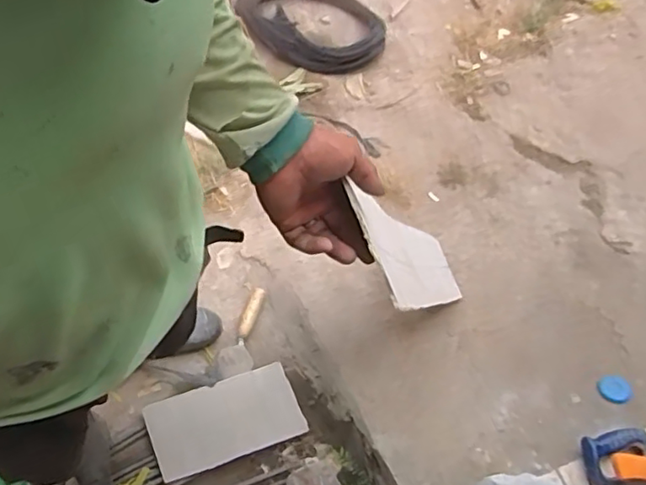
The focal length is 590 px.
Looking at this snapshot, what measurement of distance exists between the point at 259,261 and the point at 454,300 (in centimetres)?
43.8

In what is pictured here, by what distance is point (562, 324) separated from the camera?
1341 millimetres

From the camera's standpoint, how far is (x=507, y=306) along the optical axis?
53.35 inches

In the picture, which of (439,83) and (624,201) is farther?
(439,83)

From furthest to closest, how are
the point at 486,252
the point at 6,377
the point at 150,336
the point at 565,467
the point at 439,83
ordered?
the point at 439,83 → the point at 486,252 → the point at 565,467 → the point at 150,336 → the point at 6,377

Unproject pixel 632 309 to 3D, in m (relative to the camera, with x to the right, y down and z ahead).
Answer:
(0.616, 0.147, 1.356)

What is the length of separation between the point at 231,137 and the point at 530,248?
1.104m

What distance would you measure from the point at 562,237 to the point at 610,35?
2.503 ft

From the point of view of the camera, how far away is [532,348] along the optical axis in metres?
1.298

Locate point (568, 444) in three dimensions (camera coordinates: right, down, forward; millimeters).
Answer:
(441, 379, 1179)

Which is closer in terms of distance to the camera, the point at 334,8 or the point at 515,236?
the point at 515,236

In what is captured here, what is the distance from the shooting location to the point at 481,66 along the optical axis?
70.49 inches

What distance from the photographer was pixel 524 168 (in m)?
1.609

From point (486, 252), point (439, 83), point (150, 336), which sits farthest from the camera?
point (439, 83)

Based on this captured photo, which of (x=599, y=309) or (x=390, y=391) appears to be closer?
(x=390, y=391)

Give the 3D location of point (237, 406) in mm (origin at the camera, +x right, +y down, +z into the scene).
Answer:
(-188, 358, 1251)

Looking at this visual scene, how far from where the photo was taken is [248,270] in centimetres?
140.0

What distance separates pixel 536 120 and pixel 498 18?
0.369m

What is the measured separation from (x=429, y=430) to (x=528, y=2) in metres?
1.334

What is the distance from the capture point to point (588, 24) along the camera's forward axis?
1.947 meters

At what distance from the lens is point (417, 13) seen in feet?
6.036

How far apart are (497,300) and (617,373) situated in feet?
0.838

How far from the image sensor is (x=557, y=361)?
1.289 meters
